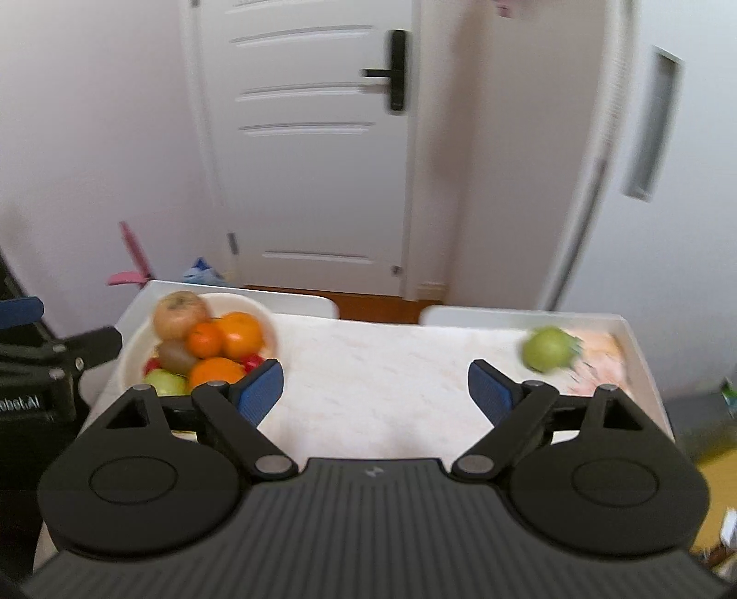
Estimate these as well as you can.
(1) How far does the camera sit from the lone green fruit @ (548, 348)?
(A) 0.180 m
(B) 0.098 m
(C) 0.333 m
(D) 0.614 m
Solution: (C) 0.333 m
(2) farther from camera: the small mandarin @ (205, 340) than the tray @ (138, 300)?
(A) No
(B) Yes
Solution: (A) No
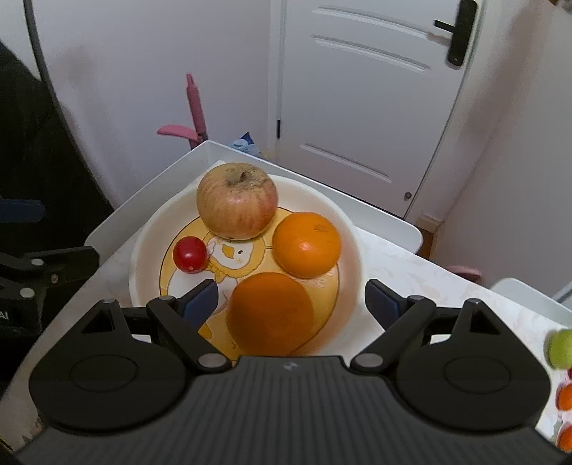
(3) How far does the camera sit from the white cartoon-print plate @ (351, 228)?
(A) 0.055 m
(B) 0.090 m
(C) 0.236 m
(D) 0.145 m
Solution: (C) 0.236 m
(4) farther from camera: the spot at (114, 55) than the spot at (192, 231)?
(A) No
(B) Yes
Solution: (B) Yes
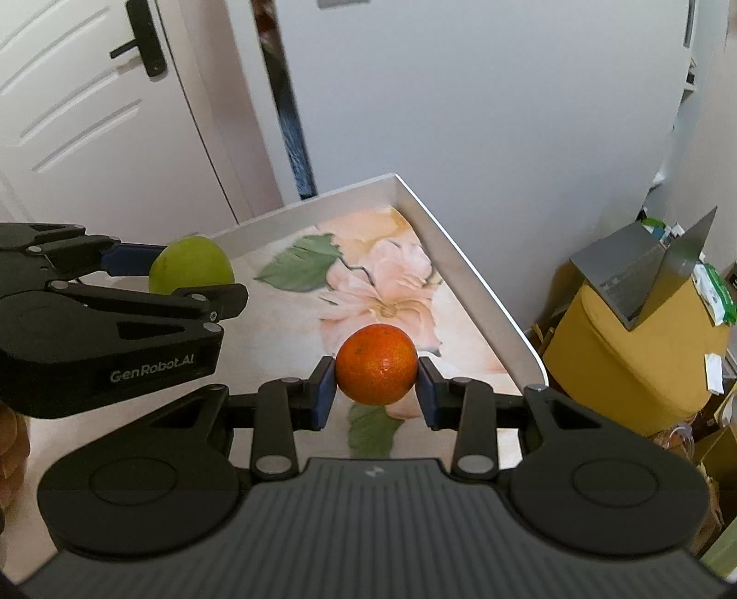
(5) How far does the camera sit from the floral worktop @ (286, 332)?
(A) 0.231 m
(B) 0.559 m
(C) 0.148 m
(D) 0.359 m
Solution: (A) 0.231 m
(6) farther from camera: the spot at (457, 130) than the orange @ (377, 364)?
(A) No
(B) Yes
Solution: (B) Yes
